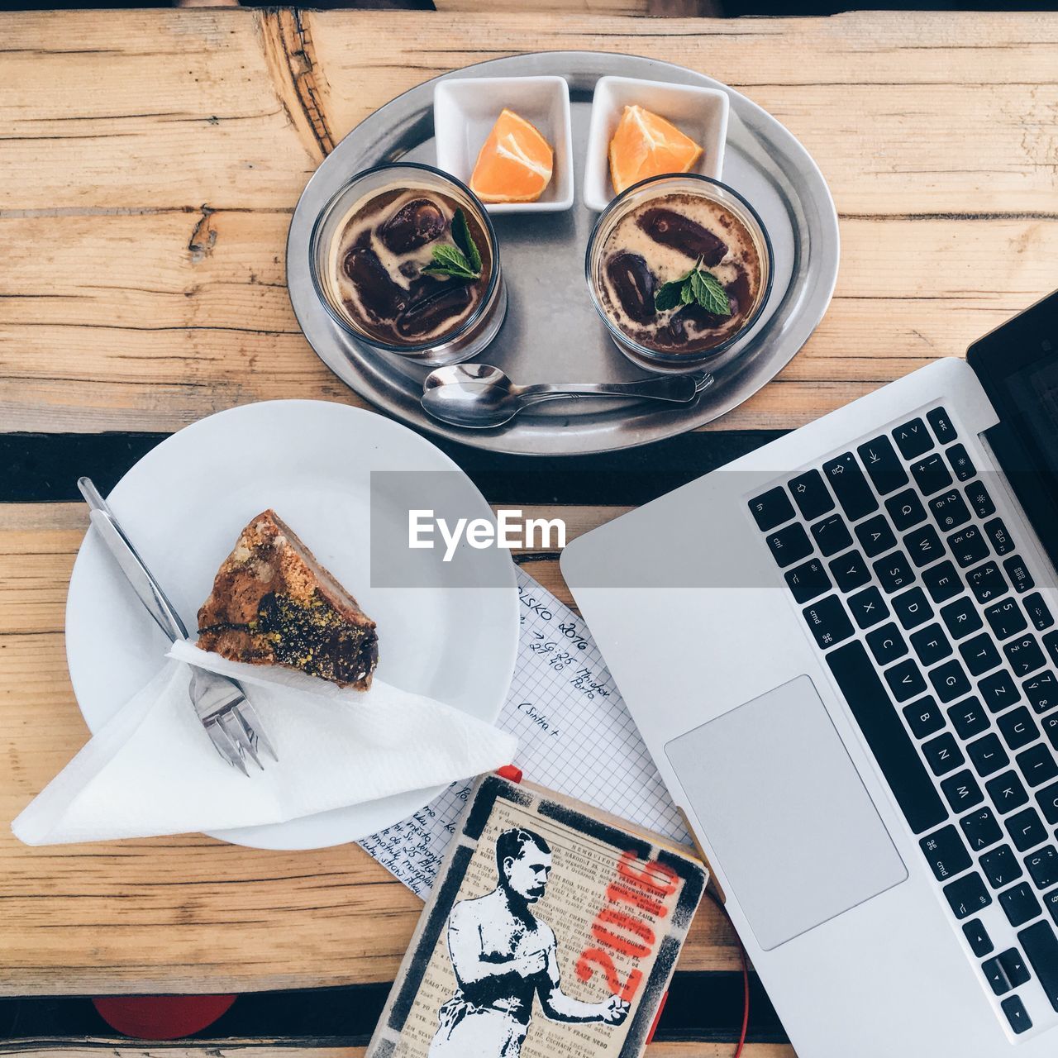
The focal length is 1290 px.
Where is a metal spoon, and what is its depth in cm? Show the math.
Pixel: (509, 397)
Opposite edges: (422, 397), (710, 385)
Size in pixels = sqrt((710 - 422)^2 + (397 - 385)^2) = 288 px
Actual size: about 13.6 cm
Depth = focal length * actual size / size in pixels = 1290 * 13.6 / 288 = 60.9 cm
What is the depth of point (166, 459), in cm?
59.7
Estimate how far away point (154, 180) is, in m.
0.631
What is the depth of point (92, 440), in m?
0.637
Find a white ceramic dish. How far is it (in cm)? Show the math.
Pixel: (335, 530)
Opposite edges: (116, 514), (517, 645)
Size in pixels = sqrt((517 - 116)^2 + (645 - 514)^2) = 422 px
Actual size: about 19.7 cm
Depth = focal length * actual size / size in pixels = 1290 * 19.7 / 422 = 60.2 cm
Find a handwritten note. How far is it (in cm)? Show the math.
Pixel: (548, 744)
Opposite edges: (405, 884), (612, 680)
Size in pixels = sqrt((612 - 405)^2 + (884 - 680)^2) = 291 px
Actual size: about 14.0 cm
Depth = focal length * actual size / size in pixels = 1290 * 14.0 / 291 = 62.1 cm
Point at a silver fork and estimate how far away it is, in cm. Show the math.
Pixel: (204, 684)
Opposite edges: (79, 479), (259, 767)
Size in pixels = sqrt((259 - 79)^2 + (767 - 479)^2) = 340 px
Actual size: about 15.7 cm
Depth = focal length * actual size / size in pixels = 1290 * 15.7 / 340 = 59.6 cm
